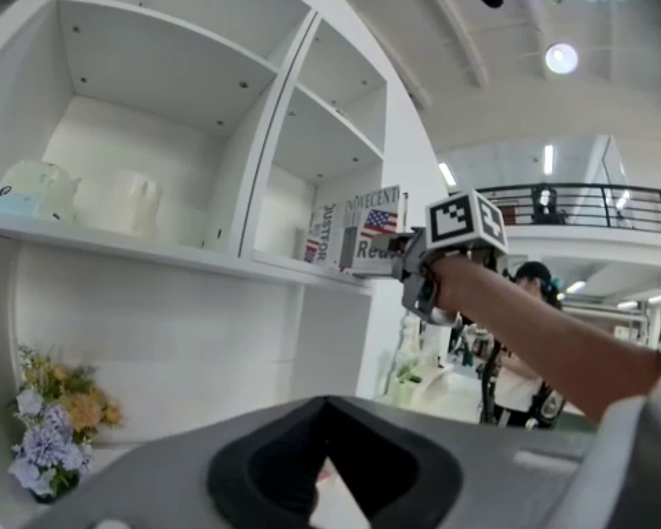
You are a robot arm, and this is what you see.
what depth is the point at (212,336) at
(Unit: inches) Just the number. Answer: 16.3
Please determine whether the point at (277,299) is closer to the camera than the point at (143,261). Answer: no
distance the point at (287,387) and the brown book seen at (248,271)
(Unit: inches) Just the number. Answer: not visible
